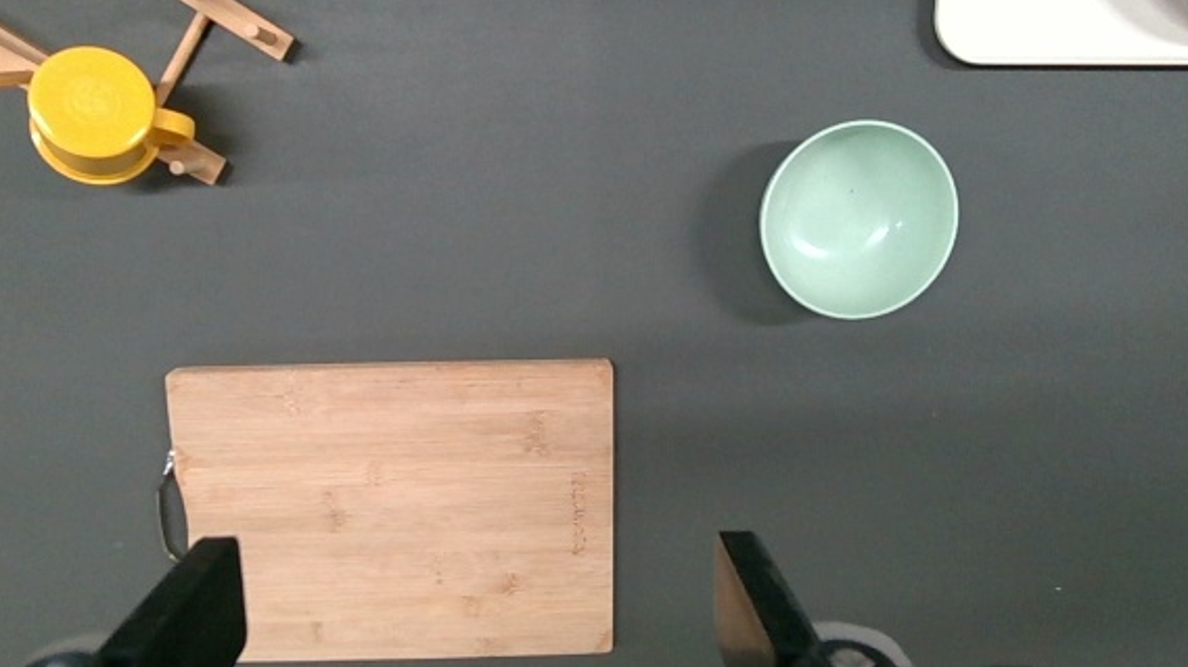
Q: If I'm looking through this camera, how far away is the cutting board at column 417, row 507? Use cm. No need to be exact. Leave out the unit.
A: 61
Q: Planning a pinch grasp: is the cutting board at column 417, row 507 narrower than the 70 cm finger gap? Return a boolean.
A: true
